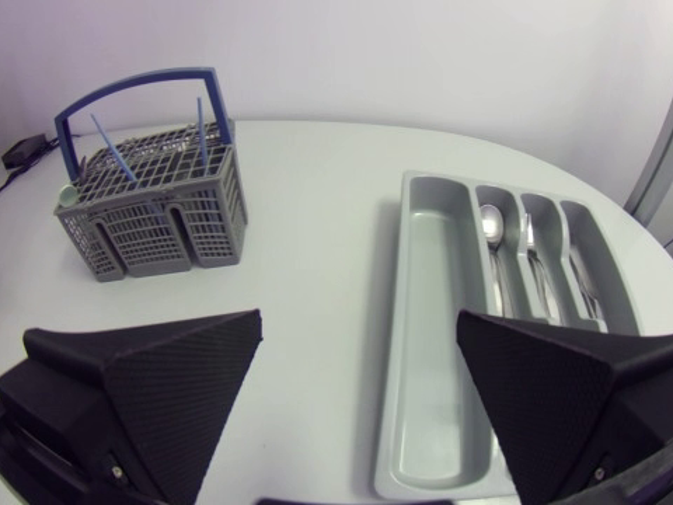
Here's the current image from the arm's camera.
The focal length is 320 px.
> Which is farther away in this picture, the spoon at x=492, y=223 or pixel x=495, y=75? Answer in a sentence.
When the spoon at x=492, y=223 and pixel x=495, y=75 are compared by camera distance, the farther is pixel x=495, y=75.
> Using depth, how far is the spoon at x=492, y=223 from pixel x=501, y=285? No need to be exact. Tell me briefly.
Straight-line distance, the spoon at x=492, y=223 to pixel x=501, y=285: 87 millimeters.
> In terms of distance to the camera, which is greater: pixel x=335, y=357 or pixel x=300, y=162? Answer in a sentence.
From the camera's viewpoint, the farther of pixel x=335, y=357 and pixel x=300, y=162 is pixel x=300, y=162.
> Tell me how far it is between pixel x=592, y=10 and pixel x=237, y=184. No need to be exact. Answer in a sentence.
Pixel x=592, y=10 and pixel x=237, y=184 sit about 752 millimeters from each other.
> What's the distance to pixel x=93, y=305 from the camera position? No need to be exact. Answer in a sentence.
The depth of pixel x=93, y=305 is 309 millimeters.
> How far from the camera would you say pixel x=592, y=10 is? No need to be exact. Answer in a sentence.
The distance between the camera and pixel x=592, y=10 comes out to 342 millimeters.
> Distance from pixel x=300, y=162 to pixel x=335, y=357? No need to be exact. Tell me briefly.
Straight-line distance, pixel x=335, y=357 to pixel x=300, y=162: 345 millimeters.
